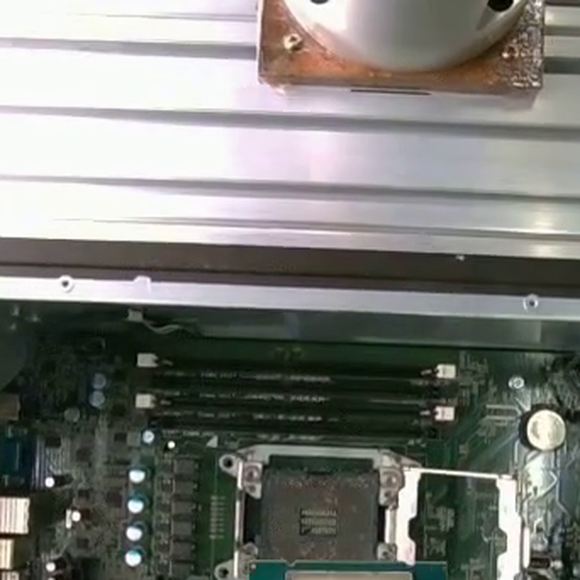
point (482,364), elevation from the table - 1.9 centimetres
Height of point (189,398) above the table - 2.2 centimetres
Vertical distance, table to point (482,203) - 0.0 centimetres
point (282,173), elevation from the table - 0.0 centimetres
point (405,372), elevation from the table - 2.2 centimetres
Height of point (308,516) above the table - 1.8 centimetres
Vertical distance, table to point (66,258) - 16.9 centimetres
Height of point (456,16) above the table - 3.9 centimetres
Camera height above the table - 36.3 centimetres
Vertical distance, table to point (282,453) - 1.9 centimetres
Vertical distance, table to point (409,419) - 2.1 centimetres
